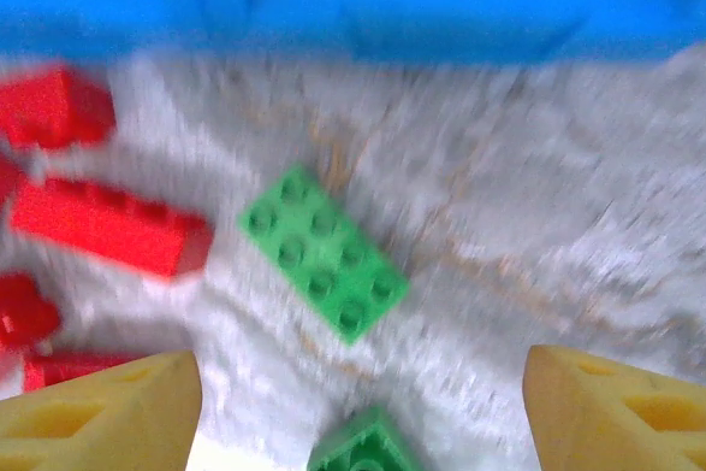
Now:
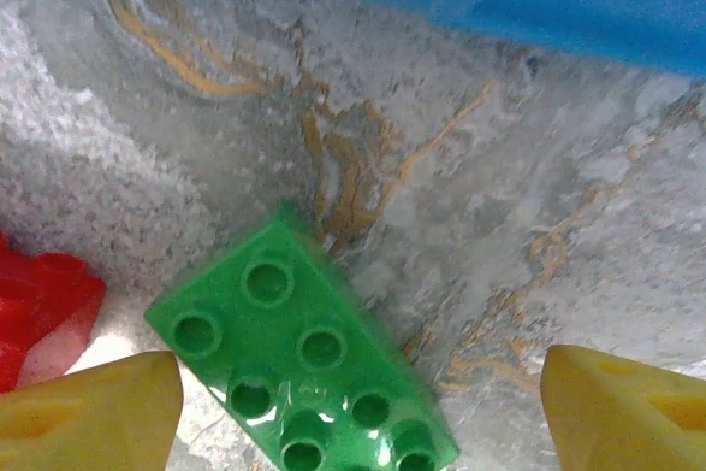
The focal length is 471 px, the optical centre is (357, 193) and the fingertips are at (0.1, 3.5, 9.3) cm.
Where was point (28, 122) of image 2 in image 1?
[176, 150]
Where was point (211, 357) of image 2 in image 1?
[267, 236]
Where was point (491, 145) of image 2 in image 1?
[410, 125]
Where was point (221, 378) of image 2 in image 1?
[274, 249]
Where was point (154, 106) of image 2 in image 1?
[234, 132]
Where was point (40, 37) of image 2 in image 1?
[181, 106]
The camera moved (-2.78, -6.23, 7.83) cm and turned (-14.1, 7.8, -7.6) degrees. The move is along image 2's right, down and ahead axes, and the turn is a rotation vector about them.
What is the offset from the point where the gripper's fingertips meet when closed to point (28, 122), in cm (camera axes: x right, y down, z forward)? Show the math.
In image 1: (176, 150)
Lens distortion: small
Corrected for the turn = (176, 150) rotated by (14.1, -7.8, 7.6) degrees = (100, -11)
Disparity in y = -11 − 122 = -133 px
Pixels from centre = -11 − 193 = -204 px
Depth = (focal length × move down − pixels from centre × move ahead) / disparity = (471 × (-6.23) − (-204) × 7.83) / (-133) = (-2934.33 − (-1597.32)) / (-133) = -1337.01 / (-133) = 10.1 cm
Right of the camera = (x − centre x) × depth / focal length = (28 − 357) × 10.1 / 471 = -7.1 cm
Down from the camera = (y − centre y) × depth / focal length = (122 − 193) × 10.1 / 471 = -1.5 cm
Offset = (right, down, depth) − fingertips = (-7.1, -1.5, 10.1) − (0.1, 3.5, 9.3) = (-7.2, -5.0, 0.8) cm
Would closing now pinch that exact spot? no
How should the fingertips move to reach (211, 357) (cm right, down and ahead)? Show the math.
In image 1: (267, 236)
Lens distortion: small
Corrected for the turn = (267, 236) rotated by (14.1, -7.8, 7.6) degrees = (199, 102)
Disparity in y = 102 − 357 = -255 px
Pixels from centre = 102 − 193 = -91 px
Depth = (focal length × move down − pixels from centre × move ahead) / disparity = (471 × (-6.23) − (-91) × 7.83) / (-255) = (-2934.33 − (-712.53)) / (-255) = -2221.8 / (-255) = 8.7 cm
Right of the camera = (x − centre x) × depth / focal length = (211 − 357) × 8.7 / 471 = -2.7 cm
Down from the camera = (y − centre y) × depth / focal length = (357 − 193) × 8.7 / 471 = 3.0 cm
Offset = (right, down, depth) − fingertips = (-2.7, 3.0, 8.7) − (0.1, 3.5, 9.3) = (-2.8, -0.5, -0.6) cm
Would closing now pinch that exact spot? maybe
